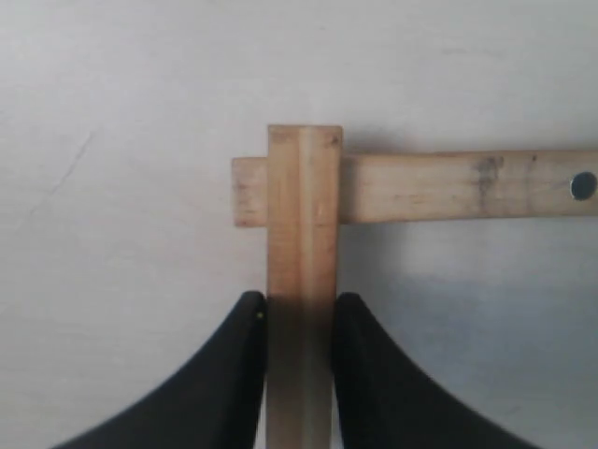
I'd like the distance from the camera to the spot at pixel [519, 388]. 15.3 centimetres
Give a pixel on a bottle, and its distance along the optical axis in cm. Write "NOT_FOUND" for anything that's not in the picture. NOT_FOUND
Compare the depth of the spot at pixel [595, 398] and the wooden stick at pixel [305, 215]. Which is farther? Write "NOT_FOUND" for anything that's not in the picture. the spot at pixel [595, 398]
